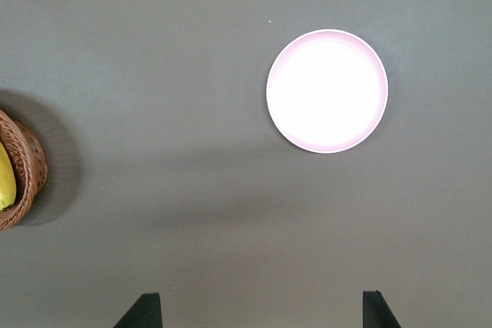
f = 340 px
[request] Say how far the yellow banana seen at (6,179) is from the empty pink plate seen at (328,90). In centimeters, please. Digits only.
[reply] 57.1
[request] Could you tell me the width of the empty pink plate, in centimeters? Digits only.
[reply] 19.8
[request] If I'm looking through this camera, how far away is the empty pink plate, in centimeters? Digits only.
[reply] 57.0
